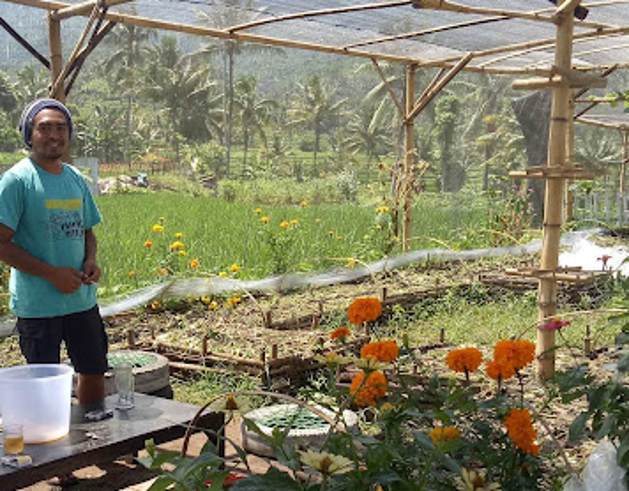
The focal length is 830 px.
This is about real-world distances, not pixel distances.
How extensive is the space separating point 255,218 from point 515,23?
6.42m

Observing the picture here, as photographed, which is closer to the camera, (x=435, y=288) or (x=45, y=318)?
(x=45, y=318)

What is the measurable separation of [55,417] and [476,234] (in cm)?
880

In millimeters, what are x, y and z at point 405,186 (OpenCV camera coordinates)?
(889, -583, 8395)

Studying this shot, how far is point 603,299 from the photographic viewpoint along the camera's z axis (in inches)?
242

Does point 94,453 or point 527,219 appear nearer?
point 94,453

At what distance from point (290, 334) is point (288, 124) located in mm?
35181

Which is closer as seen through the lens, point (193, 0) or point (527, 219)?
point (193, 0)

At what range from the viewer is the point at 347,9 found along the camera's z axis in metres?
5.39

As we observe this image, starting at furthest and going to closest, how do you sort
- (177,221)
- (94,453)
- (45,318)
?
(177,221) → (45,318) → (94,453)

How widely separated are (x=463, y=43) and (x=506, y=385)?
418 centimetres

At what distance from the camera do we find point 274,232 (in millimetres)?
8245

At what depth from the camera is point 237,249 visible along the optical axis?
8683mm

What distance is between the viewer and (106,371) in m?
3.20

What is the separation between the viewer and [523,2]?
539cm

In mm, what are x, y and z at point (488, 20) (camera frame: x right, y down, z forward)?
(1193, -1559, 5961)

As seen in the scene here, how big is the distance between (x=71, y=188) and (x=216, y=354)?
1717 mm

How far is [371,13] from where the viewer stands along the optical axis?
5.79 metres

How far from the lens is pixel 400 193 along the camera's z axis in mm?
8499

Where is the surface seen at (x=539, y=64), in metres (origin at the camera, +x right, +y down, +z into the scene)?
(2.43, -1.97, 9.43)

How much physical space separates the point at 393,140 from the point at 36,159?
3411 cm

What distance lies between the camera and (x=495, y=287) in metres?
6.87

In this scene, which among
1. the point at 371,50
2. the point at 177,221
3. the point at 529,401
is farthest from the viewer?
the point at 177,221
